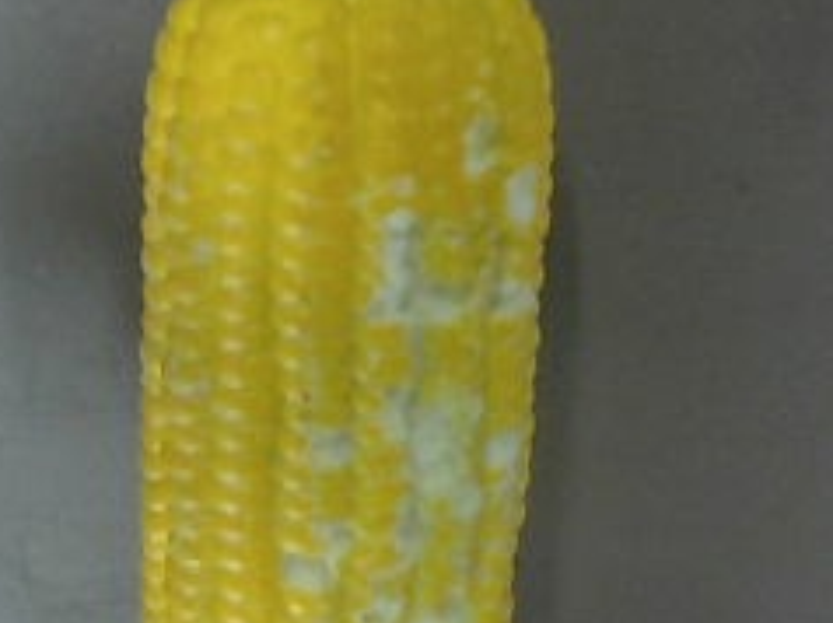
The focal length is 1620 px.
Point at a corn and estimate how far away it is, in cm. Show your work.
Location: (344, 162)
Opposite edges: (145, 481), (523, 481)
Size in pixels = 523 - 145 = 378 px
Actual size ≈ 4.8 cm
Depth = focal length * actual size / size in pixels = 1620 * 4.8 / 378 = 20.6 cm
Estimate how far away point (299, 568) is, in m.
0.197
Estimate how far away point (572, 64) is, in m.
0.230
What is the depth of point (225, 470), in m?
0.199
